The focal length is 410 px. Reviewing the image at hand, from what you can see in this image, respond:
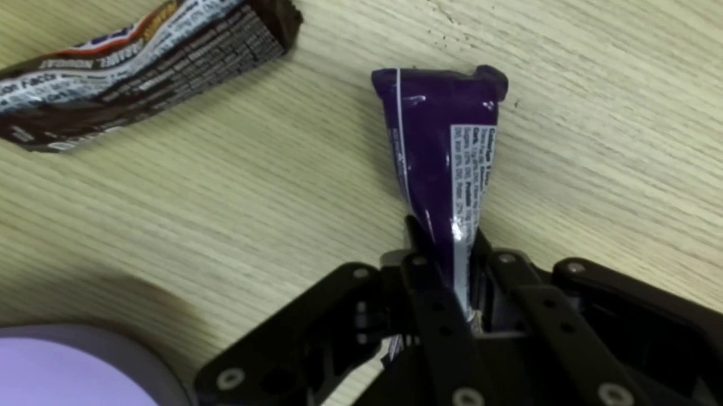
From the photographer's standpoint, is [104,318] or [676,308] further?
[104,318]

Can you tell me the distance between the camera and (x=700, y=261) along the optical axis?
17.6 cm

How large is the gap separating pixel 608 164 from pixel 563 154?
1.9 centimetres

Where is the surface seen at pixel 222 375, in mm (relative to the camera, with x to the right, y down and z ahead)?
(-29, 36, 84)

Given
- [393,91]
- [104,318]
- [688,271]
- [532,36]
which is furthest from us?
[104,318]

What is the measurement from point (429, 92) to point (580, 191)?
84 mm

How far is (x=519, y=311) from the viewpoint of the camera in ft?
0.32

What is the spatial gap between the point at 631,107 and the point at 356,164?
11.0 centimetres

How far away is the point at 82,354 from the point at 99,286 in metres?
0.04

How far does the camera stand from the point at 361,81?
0.16 m

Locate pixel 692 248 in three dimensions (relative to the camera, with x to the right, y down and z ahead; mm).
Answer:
(138, 21, 174)

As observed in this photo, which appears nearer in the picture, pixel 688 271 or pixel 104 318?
pixel 688 271

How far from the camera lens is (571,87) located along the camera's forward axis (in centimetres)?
16.0

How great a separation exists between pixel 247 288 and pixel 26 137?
4.07 inches

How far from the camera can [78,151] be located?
17.7 cm

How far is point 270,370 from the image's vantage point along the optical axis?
8.5 cm

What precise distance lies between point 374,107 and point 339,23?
3.4 centimetres

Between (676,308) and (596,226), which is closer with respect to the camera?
(676,308)

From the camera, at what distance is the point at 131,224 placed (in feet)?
0.60

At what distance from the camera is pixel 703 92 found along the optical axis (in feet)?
0.52

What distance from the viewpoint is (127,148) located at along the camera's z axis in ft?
0.57

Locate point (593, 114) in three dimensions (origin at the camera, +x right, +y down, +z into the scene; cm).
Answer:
(9.0, -3.3, 16.2)

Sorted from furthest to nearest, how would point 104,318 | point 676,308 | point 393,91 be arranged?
1. point 104,318
2. point 393,91
3. point 676,308
